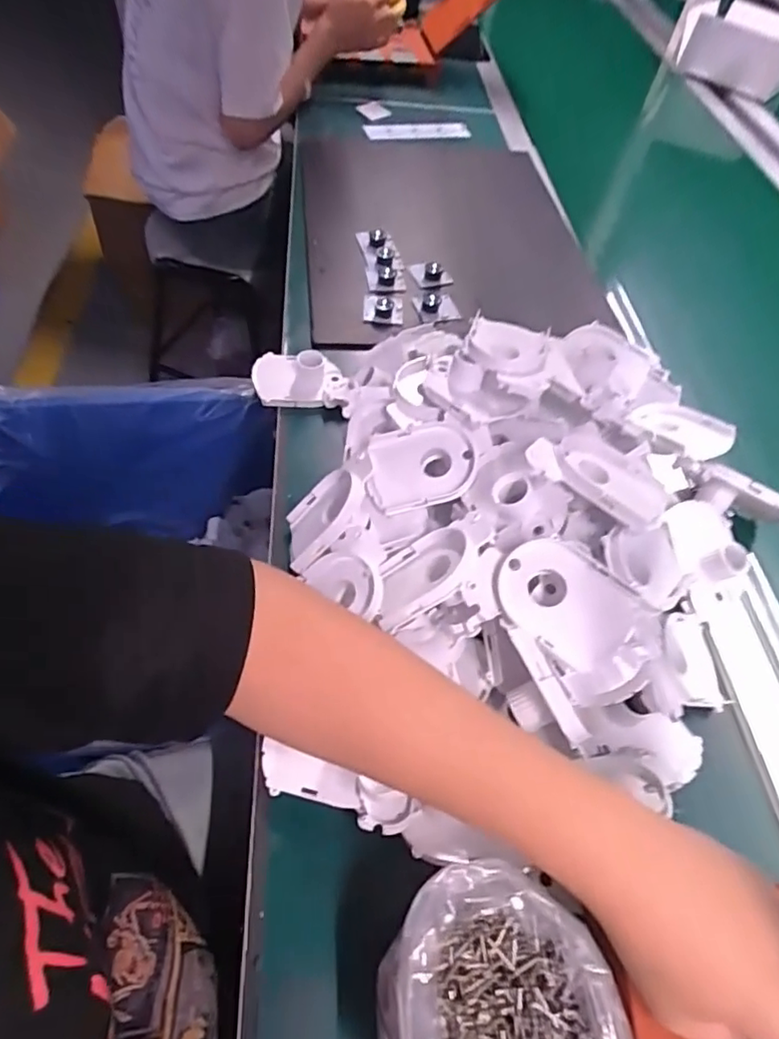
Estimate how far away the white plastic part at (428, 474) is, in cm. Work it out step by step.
Edge pixels: (368, 479), (475, 455)
Actual span ≈ 8.7 cm
Span in pixels = sqrt((475 - 368)^2 + (479 - 455)^2) = 110 px
Focal length ≈ 590 px
Depth = focal length * actual span / span in pixels = 590 * 8.7 / 110 = 46.7 cm
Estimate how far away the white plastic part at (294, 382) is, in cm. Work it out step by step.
Edge pixels: (251, 378), (349, 378)
Actual span ≈ 9.8 cm
Span in pixels = 349 - 251 = 98 px
Depth = focal length * actual span / span in pixels = 590 * 9.8 / 98 = 59.0 cm
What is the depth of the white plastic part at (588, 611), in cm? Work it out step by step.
Edge pixels: (523, 543), (643, 689)
Actual span ≈ 12.3 cm
Span in pixels = sqrt((643 - 523)^2 + (689 - 543)^2) = 189 px
Depth = focal length * actual span / span in pixels = 590 * 12.3 / 189 = 38.4 cm
